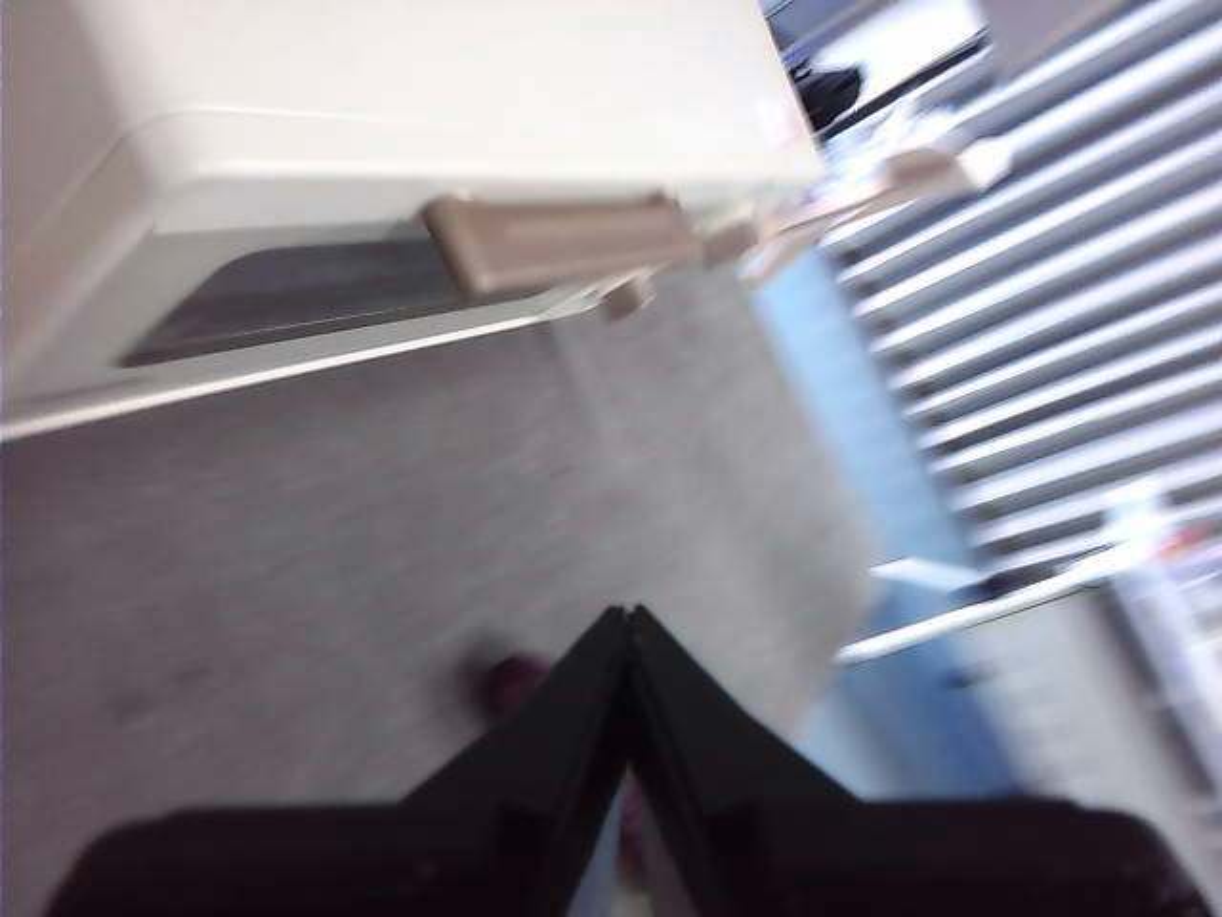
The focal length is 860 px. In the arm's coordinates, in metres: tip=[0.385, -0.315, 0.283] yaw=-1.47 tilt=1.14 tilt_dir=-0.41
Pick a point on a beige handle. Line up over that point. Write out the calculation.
Beige handle: pixel (564, 237)
Where the gripper would land: (32, 852)
Error right in the picture ≈ 0.040 m
Error up in the picture ≈ 0.162 m
Picture right, in the arm's axes = (cos(yaw), sin(yaw)) = (cos(-1.47), sin(-1.47)) = (0.101, -0.995)
Picture up, in the arm's axes = (-sin(yaw), cos(yaw)) = (0.995, 0.101)
Move = error right * picture right + error up * picture up = 0.040 * (0.101, -0.995) + 0.162 * (0.995, 0.101) = (0.165, -0.023) m
New position = tip + move = (0.385, -0.315) + (0.165, -0.023) = (0.550, -0.338) m
Length of the move = sqrt(0.165^2 + (-0.023)^2) = 0.167 m
Already lined up (within 0.02 m)? 0.167 >= 0.02, so no
